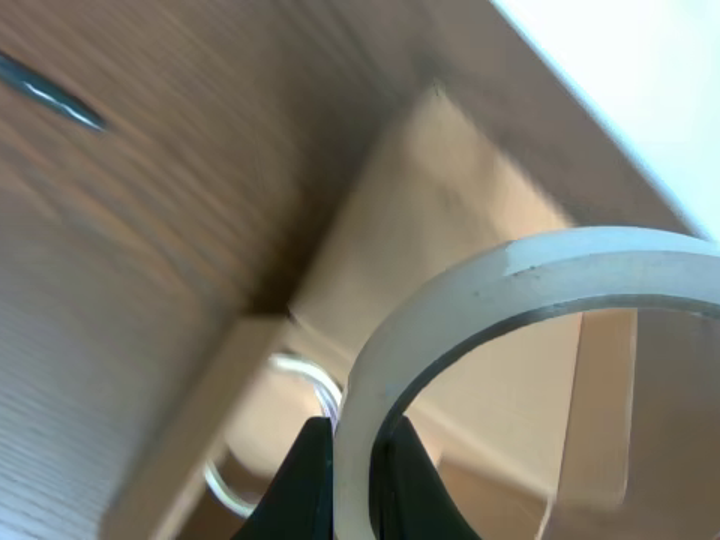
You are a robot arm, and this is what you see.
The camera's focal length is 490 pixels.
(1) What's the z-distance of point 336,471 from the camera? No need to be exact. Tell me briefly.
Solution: Along the camera's viewing axis, point 336,471 is 9 centimetres out.
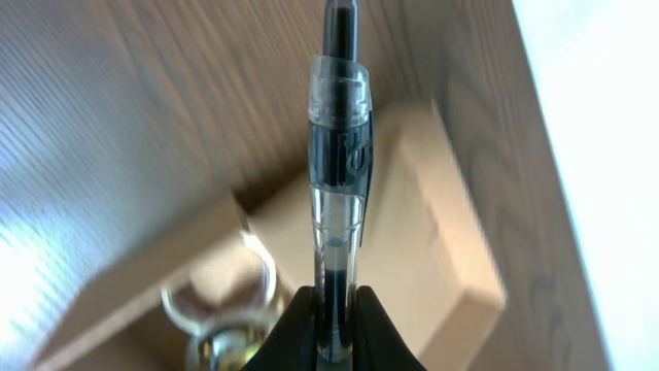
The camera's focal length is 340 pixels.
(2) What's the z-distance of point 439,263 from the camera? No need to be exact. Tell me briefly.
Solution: Along the camera's viewing axis, point 439,263 is 30 centimetres out.
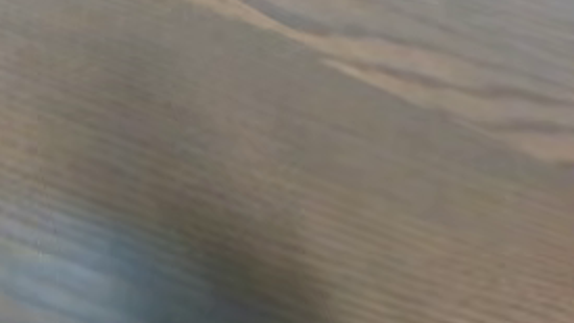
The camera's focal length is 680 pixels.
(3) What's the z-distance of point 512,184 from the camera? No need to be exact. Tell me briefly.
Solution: Along the camera's viewing axis, point 512,184 is 37 centimetres out.
